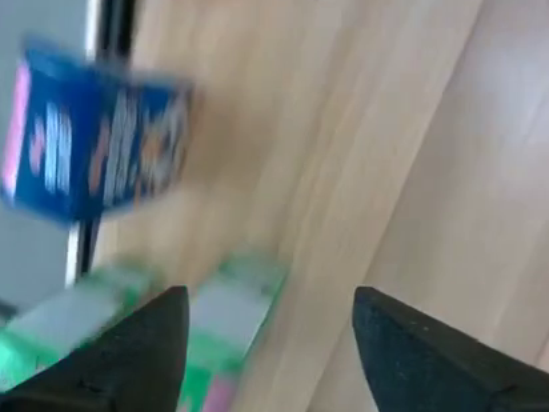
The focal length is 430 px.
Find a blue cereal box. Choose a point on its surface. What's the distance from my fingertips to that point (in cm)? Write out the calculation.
Where the fingertips would meet: at (272, 305), depth ≈ 11.0 cm
Blue cereal box: at (93, 147), depth ≈ 18.8 cm
Ahead = object depth - fingertip depth = 18.8 - 11.0 = 7.8 cm
Right of the fingertips ≈ -7.1 cm
Down from the fingertips ≈ -5.5 cm
Distance = √(ahead² + right² + down²) = √(7.8² + (-7.1)² + (-5.5)²) = 11.9 cm
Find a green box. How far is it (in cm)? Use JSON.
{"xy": [67, 320], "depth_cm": 24.3}
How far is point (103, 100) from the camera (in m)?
0.18
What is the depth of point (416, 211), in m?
0.30
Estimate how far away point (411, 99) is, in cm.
25.1
